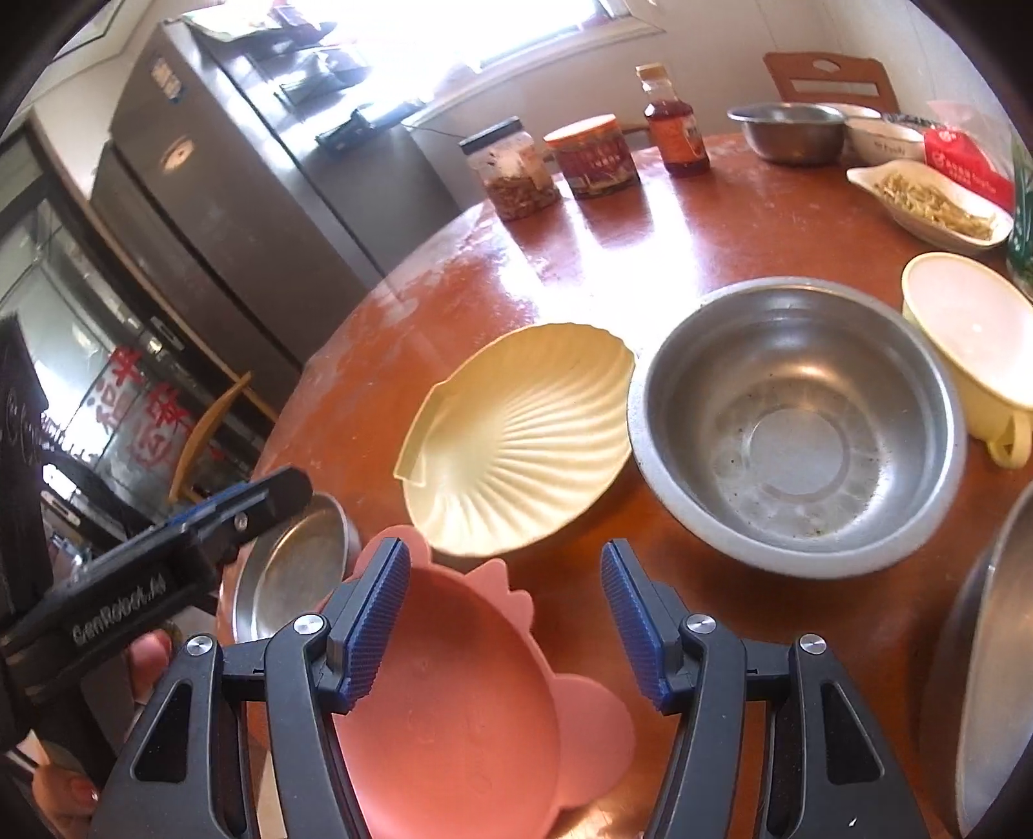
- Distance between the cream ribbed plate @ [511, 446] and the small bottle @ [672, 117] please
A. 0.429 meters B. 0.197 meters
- A
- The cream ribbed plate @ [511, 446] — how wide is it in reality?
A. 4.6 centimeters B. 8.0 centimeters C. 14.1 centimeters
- C
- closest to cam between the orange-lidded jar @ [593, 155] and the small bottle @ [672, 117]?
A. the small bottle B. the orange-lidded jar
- A
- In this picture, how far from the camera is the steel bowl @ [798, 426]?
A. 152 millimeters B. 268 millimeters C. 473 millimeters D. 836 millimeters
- A
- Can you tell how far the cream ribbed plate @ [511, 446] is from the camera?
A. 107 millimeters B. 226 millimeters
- B
